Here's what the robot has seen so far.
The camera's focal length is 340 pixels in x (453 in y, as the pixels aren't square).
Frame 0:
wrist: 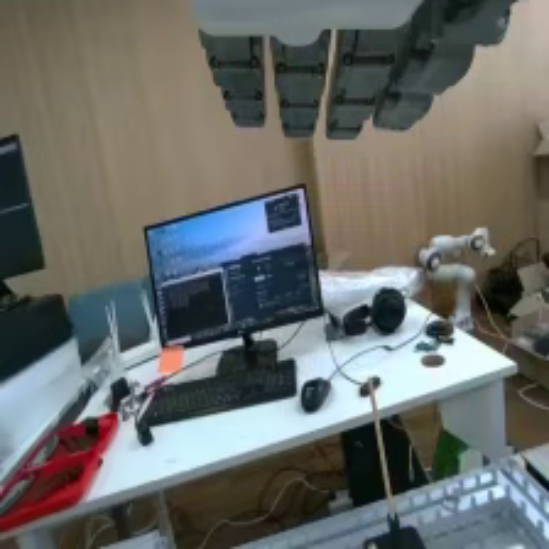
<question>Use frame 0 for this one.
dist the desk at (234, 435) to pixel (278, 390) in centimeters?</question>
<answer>Just about 15 cm.</answer>
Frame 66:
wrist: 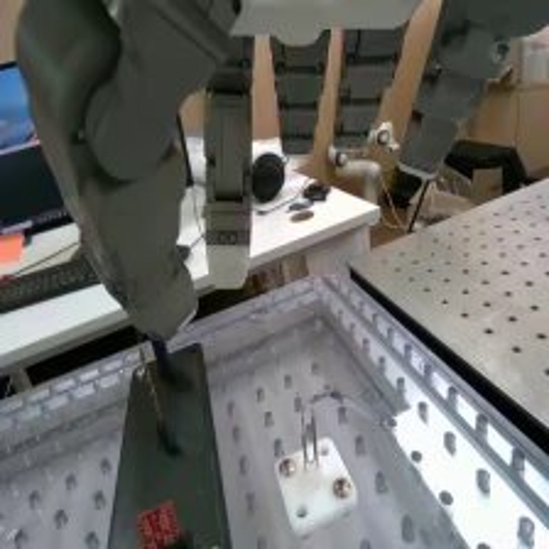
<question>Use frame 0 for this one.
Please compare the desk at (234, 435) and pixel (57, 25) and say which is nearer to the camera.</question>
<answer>That would be the desk at (234, 435).</answer>
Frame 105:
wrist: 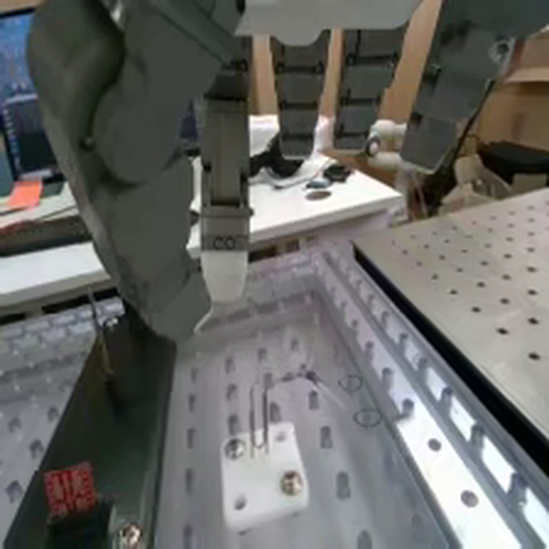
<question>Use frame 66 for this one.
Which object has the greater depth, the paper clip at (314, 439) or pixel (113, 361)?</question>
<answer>I think pixel (113, 361).</answer>
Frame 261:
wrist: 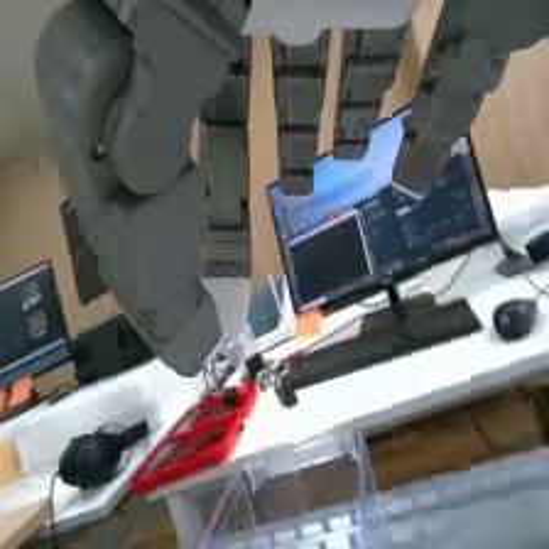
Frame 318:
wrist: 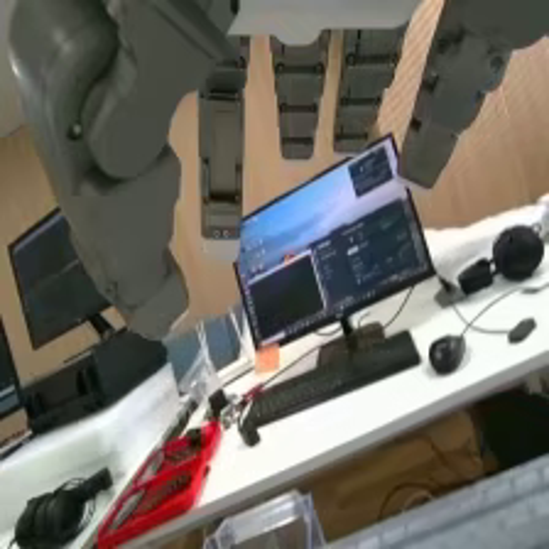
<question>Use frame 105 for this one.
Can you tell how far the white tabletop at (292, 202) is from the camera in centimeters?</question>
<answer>The depth is 76 cm.</answer>
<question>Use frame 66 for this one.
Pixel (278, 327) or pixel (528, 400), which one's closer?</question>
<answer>Pixel (528, 400) sits closer.</answer>
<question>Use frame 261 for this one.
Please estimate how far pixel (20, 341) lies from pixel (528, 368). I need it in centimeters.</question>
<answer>That's roughly 160 cm.</answer>
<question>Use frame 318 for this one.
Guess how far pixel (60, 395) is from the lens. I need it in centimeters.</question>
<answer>Estimated at 107 cm.</answer>
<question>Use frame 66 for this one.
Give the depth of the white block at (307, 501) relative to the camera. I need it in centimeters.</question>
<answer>That's 19 cm.</answer>
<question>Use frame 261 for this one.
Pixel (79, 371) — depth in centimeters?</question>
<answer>Approximately 116 cm.</answer>
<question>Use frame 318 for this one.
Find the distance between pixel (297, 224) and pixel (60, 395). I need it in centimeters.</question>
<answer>The distance is about 86 cm.</answer>
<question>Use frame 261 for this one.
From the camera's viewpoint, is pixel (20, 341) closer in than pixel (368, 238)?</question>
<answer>Nope.</answer>
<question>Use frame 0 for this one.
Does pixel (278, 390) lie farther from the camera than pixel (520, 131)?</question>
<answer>Nope.</answer>
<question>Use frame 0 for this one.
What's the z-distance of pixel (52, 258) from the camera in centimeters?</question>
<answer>Estimated at 265 cm.</answer>
